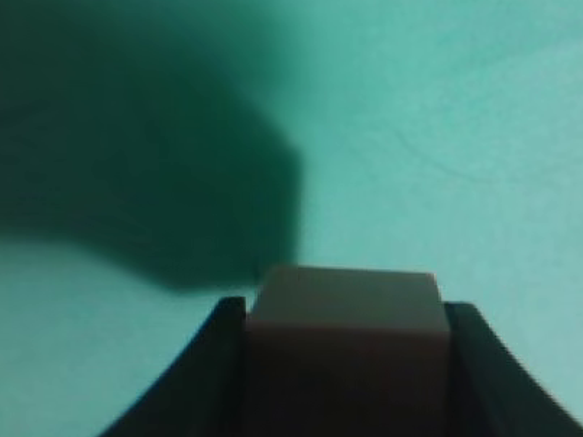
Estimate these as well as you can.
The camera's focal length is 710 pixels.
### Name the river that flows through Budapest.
The Danube

### Please report the distance between the lens and pixel (x=418, y=303). Answer in cm. Write numbers in words.
eleven centimetres

### What's the distance to the held cube near (x=346, y=379) from the camera position? Answer in cm. Write numbers in words.
ten centimetres

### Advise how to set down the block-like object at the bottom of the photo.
Lower it gently until it rests flat on the surface, then open the fingers slowly.

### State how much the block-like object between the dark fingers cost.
I can't tell its price from a photo.

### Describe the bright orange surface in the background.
The surface is blue-green, not orange.

### Identify whichever of pixel (x=180, y=416) and pixel (x=323, y=288) lies farther from the camera.
pixel (x=323, y=288)

